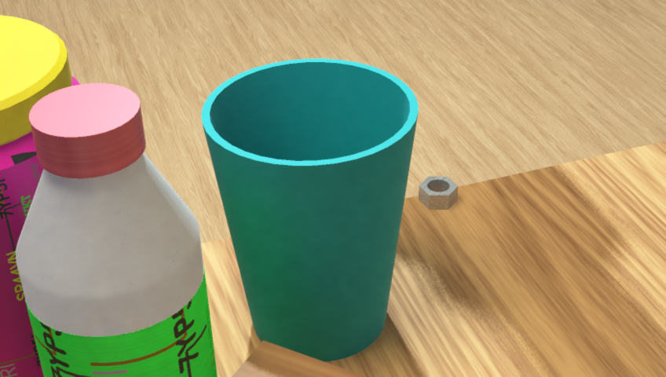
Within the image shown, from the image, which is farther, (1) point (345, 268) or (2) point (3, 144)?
(1) point (345, 268)

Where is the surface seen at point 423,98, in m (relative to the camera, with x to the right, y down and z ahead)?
(0.170, -0.168, 1.968)

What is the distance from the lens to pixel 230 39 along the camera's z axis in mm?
2201

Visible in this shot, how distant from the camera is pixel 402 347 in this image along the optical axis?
419mm

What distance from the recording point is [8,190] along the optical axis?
335 mm

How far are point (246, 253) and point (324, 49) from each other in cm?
178.6

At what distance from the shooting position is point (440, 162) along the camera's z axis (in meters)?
1.78

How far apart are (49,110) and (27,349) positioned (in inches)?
4.53

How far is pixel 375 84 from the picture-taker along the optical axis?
1.327 ft

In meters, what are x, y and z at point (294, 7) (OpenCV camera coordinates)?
(-0.084, -0.400, 2.328)

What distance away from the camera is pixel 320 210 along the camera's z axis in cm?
36.2

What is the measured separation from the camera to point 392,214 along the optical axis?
0.38m

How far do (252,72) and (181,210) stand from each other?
0.11m

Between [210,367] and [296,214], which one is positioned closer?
[210,367]

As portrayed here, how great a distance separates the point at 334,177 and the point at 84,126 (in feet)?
0.33

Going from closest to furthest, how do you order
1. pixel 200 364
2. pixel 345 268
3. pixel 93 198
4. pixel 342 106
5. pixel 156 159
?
pixel 93 198 < pixel 200 364 < pixel 345 268 < pixel 342 106 < pixel 156 159

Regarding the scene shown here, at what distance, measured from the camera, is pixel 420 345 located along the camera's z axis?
419 mm

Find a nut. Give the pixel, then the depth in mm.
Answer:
(437, 192), 494 mm
